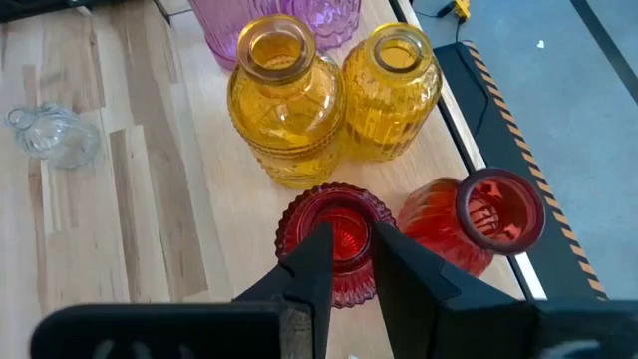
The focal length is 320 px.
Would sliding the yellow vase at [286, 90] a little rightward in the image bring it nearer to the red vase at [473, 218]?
Yes
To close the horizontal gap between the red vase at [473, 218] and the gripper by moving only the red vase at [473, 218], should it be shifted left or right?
Left
